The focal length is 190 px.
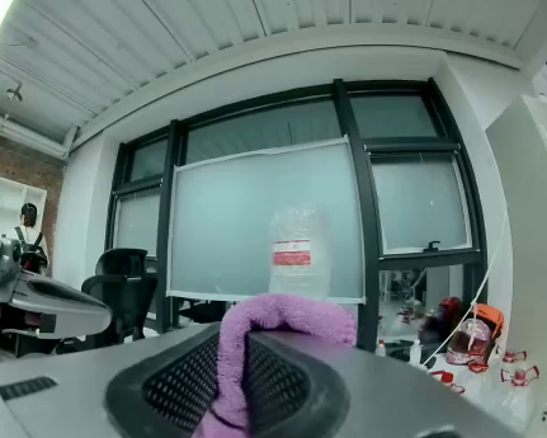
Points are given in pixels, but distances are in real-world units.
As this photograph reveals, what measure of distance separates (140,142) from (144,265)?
74.29 inches

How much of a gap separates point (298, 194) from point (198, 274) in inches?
41.14

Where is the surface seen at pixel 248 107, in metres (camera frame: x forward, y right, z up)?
(1.704, -0.213, 1.084)

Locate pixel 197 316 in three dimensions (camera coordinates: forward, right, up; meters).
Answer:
(1.628, -0.712, -0.958)

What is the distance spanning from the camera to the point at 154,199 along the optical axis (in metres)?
1.720

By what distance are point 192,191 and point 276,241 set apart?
1.182 m

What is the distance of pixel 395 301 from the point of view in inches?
52.92

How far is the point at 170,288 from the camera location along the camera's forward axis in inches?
59.04

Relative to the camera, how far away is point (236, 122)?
177.7cm

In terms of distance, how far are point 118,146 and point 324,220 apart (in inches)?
103.71

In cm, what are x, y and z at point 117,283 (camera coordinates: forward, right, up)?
(74.9, -78.9, -33.7)

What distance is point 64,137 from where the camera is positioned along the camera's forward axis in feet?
5.339

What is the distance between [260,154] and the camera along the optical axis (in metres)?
1.592

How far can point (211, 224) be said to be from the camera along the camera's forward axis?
1.546 meters

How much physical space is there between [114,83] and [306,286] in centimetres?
251.6

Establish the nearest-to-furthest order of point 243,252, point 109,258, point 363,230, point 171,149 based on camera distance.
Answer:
point 109,258
point 363,230
point 243,252
point 171,149

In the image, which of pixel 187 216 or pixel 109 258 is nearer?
pixel 109 258

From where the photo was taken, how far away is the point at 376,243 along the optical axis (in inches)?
48.39

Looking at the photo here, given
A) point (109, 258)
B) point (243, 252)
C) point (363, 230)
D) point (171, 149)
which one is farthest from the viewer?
point (171, 149)

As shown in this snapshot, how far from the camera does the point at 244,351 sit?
0.268 feet

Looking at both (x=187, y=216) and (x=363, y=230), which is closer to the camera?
(x=363, y=230)

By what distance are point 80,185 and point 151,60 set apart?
1.703 meters

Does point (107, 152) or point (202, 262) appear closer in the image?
point (202, 262)
